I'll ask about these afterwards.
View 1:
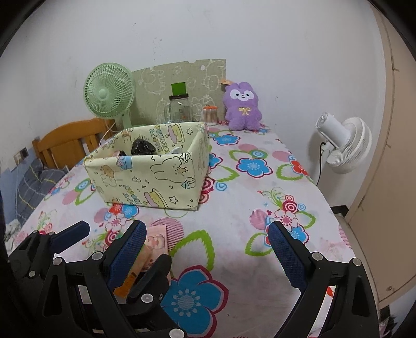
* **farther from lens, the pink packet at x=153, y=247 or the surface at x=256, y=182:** the surface at x=256, y=182
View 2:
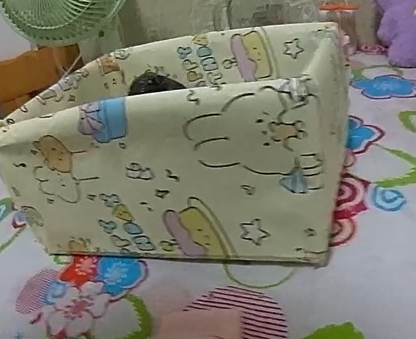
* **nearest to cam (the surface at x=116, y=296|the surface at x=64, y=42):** the surface at x=116, y=296
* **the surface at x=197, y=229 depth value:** 20.2 centimeters
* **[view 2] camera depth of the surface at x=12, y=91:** 80.9 centimeters
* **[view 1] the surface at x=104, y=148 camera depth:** 26.3 centimeters
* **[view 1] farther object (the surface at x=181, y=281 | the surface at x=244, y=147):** the surface at x=244, y=147
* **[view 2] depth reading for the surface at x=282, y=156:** 16.5 centimeters
